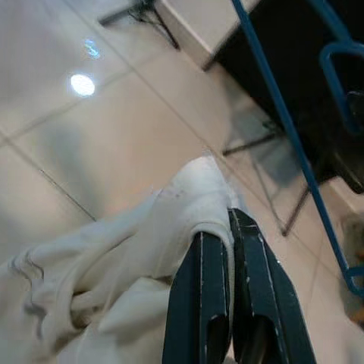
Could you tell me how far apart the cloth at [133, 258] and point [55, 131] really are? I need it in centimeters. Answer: 87.8 centimeters
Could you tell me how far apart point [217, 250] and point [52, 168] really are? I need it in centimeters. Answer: 87.3 centimeters
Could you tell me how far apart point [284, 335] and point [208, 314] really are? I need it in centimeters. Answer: 1.6 centimeters
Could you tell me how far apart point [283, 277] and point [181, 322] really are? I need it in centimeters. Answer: 2.7 centimeters
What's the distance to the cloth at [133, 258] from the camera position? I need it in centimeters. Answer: 12.1 centimeters
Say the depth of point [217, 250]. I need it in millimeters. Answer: 80 millimeters
